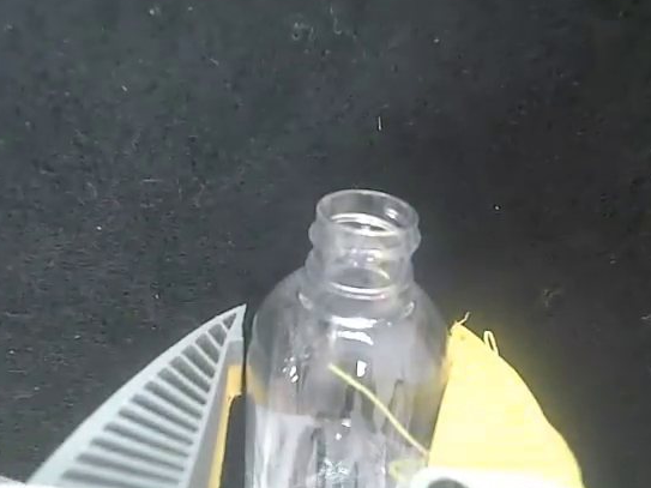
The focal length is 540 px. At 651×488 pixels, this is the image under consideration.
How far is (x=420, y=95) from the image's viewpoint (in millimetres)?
145

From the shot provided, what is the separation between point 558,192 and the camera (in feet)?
0.529

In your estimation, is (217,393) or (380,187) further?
(380,187)

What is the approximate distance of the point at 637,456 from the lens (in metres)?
0.220

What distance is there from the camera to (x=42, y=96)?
14.0 centimetres

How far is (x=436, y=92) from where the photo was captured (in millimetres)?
145

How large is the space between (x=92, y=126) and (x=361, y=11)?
0.250 feet

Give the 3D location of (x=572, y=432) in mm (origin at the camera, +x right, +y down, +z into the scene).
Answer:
(94, 72, 210)

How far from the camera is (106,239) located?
16.0 cm

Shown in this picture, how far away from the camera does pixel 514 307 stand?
18.0 cm

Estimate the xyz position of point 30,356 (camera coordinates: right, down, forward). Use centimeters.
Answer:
(-9.7, 3.7, 17.9)

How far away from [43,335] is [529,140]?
0.526 ft

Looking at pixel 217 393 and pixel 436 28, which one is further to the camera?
pixel 436 28

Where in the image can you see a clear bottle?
[350, 359]

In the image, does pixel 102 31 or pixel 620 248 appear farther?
pixel 620 248

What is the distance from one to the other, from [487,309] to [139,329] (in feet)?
0.373

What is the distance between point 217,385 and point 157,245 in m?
0.071

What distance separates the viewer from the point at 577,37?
0.141 meters
